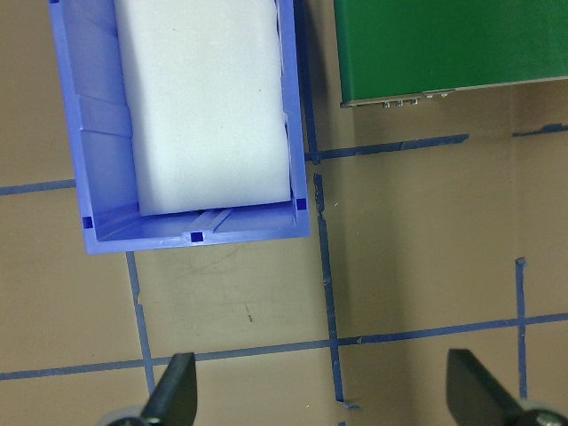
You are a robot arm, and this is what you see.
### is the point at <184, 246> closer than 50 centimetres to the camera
yes

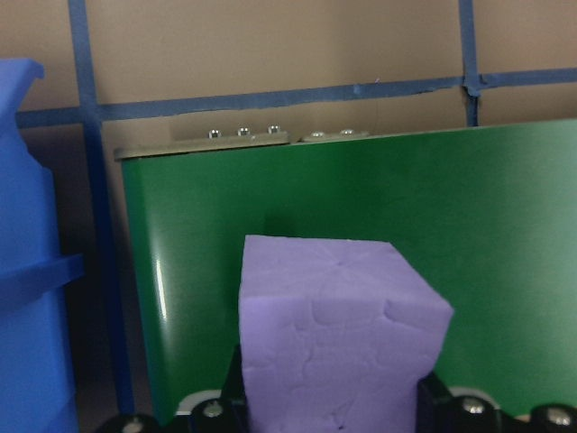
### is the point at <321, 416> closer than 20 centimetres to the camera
yes

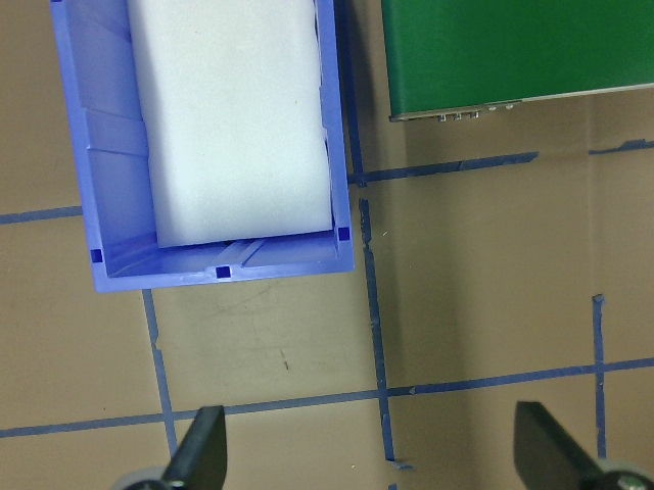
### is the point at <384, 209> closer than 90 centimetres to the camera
yes

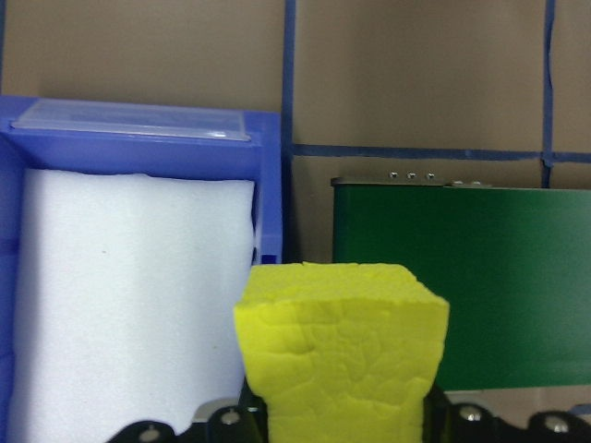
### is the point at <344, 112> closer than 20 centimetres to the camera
no

